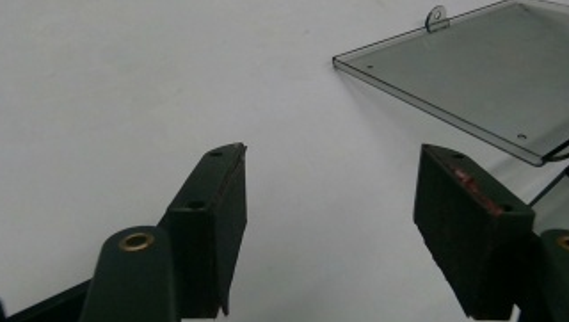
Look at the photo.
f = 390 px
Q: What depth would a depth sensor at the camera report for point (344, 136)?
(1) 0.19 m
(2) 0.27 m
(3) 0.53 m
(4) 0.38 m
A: (1) 0.19 m
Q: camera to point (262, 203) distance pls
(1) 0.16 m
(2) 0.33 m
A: (1) 0.16 m
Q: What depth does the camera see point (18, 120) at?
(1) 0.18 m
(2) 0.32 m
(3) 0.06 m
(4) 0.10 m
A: (1) 0.18 m
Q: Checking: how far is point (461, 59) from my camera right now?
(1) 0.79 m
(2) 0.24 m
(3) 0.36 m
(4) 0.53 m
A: (2) 0.24 m
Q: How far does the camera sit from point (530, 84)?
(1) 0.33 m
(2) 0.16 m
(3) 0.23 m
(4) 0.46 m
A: (3) 0.23 m
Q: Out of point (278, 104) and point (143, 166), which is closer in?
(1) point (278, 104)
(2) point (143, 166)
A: (2) point (143, 166)
